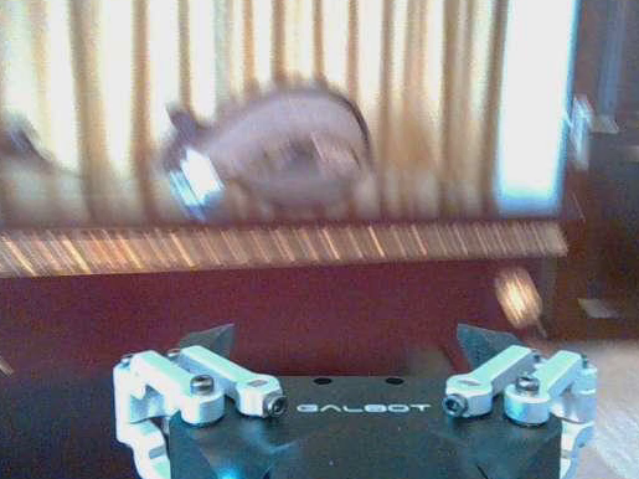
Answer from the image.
Input: What's the camera's distance to the spot at (449, 129)?
[A] 13.2 ft
[B] 8.9 ft
Output: B
Input: What depth would a depth sensor at the camera report for the spot at (392, 80)?
[A] 8.5 ft
[B] 18.4 ft
[C] 3.9 ft
[D] 1.8 ft
Output: A
Input: how far apart the spot at (29, 77) and the spot at (637, 111)
[A] 8.6 ft
[B] 13.2 ft
[C] 5.5 ft
Output: A
Input: Not the pixel distance, the real one: how far is the spot at (454, 152) from the spot at (449, 129)?
[A] 0.4 ft
[B] 0.2 ft
[C] 0.3 ft
Output: A
Input: What distance is the spot at (607, 41) from the camera at?
[A] 11.0 ft
[B] 5.8 ft
Output: B
Input: What's the length of the vector from the spot at (431, 148) to the spot at (392, 80)?
[A] 2.4 ft
[B] 1.4 ft
Output: B
Input: Work out whether the spot at (29, 77) or the spot at (454, 152) is the more distant one.
[A] the spot at (29, 77)
[B] the spot at (454, 152)
Output: B
